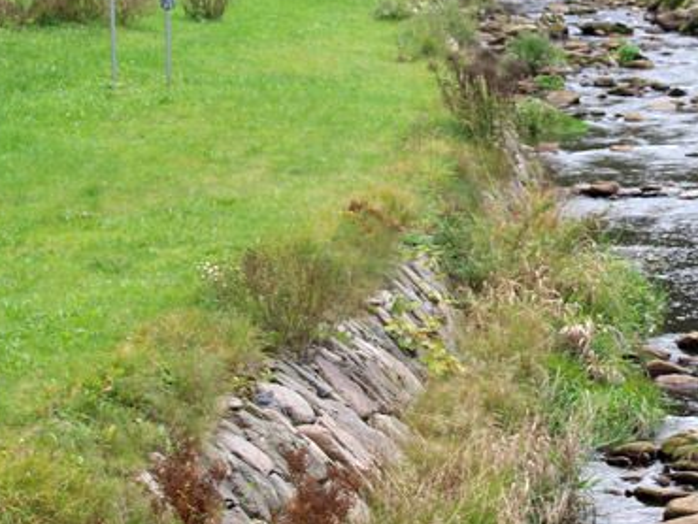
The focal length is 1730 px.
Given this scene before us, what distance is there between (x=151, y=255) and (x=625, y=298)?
5388mm

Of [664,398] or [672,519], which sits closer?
[672,519]

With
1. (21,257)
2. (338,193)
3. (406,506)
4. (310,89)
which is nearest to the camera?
(406,506)

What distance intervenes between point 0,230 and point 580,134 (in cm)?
1510

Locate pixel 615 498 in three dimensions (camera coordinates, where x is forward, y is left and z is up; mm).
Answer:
(12477, -1925, -1707)

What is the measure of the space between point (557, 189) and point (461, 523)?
36.8 ft

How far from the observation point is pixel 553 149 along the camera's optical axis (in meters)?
26.0

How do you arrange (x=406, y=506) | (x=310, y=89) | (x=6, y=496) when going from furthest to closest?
(x=310, y=89)
(x=406, y=506)
(x=6, y=496)

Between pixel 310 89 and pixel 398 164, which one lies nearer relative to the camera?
pixel 398 164

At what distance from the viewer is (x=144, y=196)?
49.7ft

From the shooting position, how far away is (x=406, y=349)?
516 inches

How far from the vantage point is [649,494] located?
12.4m

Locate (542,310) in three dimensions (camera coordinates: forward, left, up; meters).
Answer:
(14.81, -1.66, -0.42)

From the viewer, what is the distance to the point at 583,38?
38.7 meters

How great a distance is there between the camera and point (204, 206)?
583 inches

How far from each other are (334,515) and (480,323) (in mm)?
5734

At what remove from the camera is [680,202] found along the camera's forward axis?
871 inches

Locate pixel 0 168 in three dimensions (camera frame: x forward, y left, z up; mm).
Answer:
(15917, 3142, 854)

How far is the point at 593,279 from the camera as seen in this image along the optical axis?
16.2 meters

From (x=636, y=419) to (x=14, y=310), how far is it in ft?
16.7

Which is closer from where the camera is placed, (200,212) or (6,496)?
(6,496)

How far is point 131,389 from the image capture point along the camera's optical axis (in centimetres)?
999

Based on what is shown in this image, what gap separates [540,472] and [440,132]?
26.0 ft
